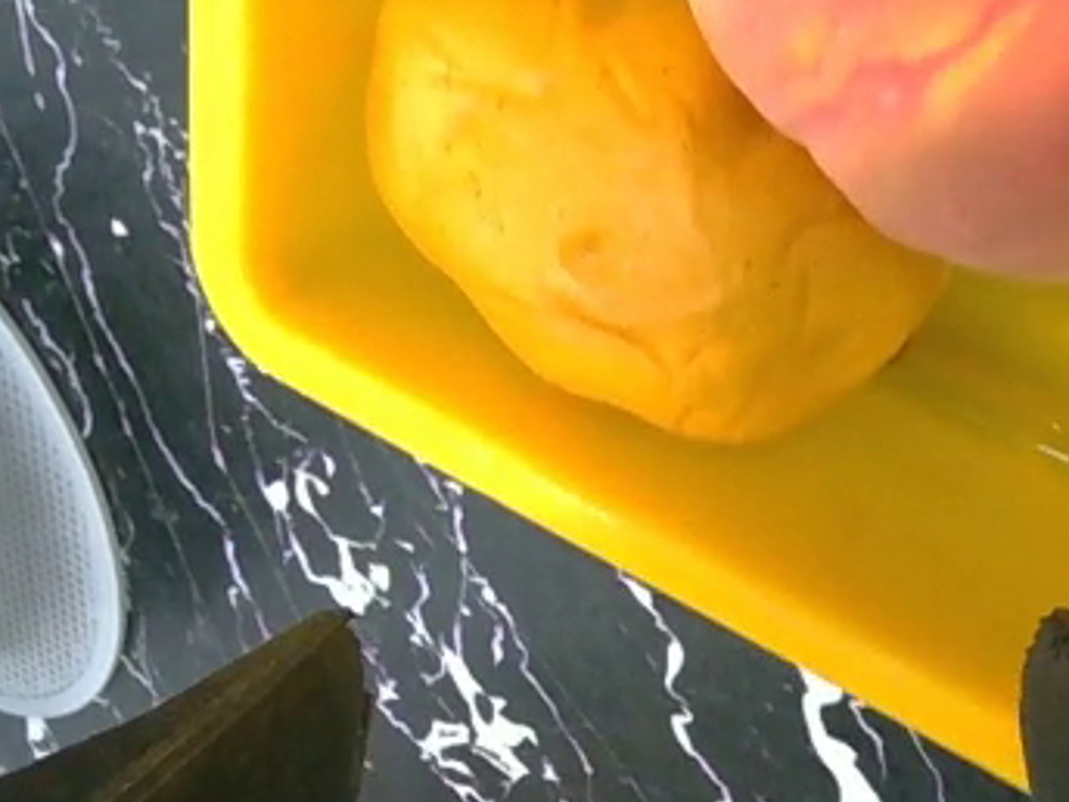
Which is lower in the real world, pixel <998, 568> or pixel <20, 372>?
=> pixel <20, 372>
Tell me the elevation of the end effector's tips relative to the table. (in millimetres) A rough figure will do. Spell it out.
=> ninety-eight millimetres
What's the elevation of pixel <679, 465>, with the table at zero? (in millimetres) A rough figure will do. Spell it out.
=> fifty-one millimetres
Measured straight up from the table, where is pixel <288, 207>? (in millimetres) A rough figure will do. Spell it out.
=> fifty-six millimetres
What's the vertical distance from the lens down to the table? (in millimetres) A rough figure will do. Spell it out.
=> two hundred three millimetres
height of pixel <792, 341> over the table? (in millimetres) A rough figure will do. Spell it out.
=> fifty-one millimetres
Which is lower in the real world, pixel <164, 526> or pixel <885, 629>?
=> pixel <164, 526>
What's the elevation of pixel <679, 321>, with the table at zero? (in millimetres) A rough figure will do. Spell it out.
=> fifty-nine millimetres
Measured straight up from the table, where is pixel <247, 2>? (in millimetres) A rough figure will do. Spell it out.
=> sixty-one millimetres
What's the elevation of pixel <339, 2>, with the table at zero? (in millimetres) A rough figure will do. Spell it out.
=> forty-six millimetres
